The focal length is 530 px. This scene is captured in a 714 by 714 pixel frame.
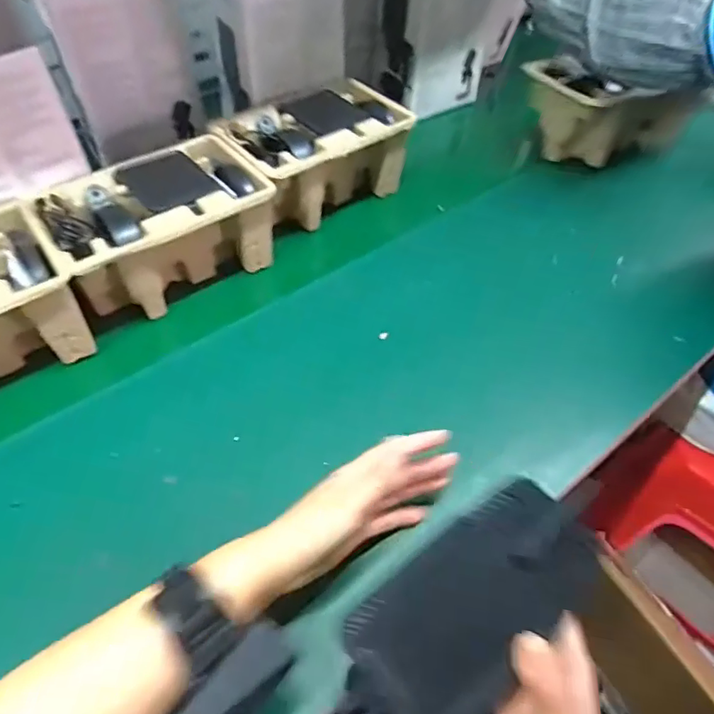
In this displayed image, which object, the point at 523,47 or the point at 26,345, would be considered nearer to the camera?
the point at 26,345

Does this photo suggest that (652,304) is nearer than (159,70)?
Yes

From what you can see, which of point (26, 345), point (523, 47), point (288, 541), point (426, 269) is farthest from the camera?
point (523, 47)

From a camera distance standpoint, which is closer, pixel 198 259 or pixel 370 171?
pixel 198 259

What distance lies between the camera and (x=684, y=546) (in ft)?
3.725

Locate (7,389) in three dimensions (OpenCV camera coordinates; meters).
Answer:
(-0.346, 0.032, 0.524)

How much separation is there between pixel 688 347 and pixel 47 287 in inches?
24.89

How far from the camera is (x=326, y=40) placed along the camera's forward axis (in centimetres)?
68.0

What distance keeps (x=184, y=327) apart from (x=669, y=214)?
2.171 feet

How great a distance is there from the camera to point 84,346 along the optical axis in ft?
1.764

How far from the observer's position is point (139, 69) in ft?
2.187

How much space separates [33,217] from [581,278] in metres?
0.616

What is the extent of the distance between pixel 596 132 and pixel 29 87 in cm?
69.2

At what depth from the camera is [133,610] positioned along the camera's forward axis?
310 mm

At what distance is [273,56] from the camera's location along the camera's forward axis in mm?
651

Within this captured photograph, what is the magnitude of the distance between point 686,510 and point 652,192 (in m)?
0.471

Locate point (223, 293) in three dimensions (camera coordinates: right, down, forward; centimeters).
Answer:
(-15.5, -7.4, 61.5)

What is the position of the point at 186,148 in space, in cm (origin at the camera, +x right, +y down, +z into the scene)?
(-19.8, -24.3, 61.6)

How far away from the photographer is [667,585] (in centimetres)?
118.6

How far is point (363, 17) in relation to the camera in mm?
849

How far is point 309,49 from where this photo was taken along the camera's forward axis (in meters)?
0.674

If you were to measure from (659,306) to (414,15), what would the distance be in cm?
52.6

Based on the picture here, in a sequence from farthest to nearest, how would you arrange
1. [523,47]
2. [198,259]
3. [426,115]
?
[523,47]
[426,115]
[198,259]
